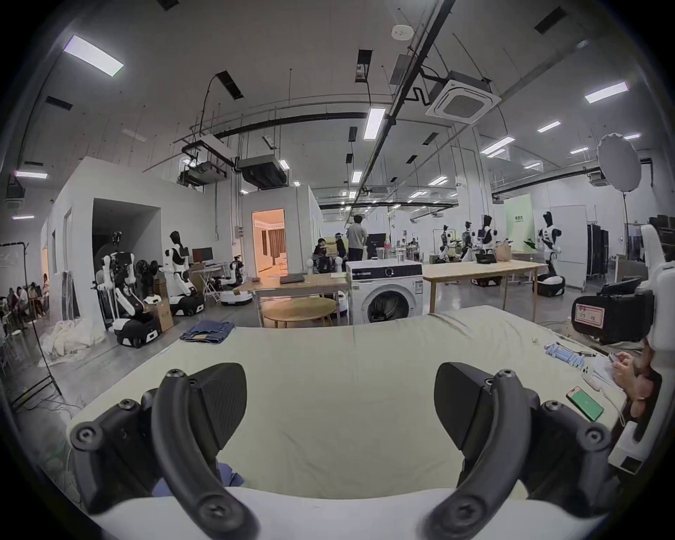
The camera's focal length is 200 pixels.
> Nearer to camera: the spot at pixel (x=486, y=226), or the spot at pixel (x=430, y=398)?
The spot at pixel (x=430, y=398).
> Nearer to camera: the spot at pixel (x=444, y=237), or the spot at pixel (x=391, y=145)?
The spot at pixel (x=444, y=237).
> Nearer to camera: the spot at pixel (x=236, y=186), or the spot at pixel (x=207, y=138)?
The spot at pixel (x=207, y=138).
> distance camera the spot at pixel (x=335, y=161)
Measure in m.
8.64 m.
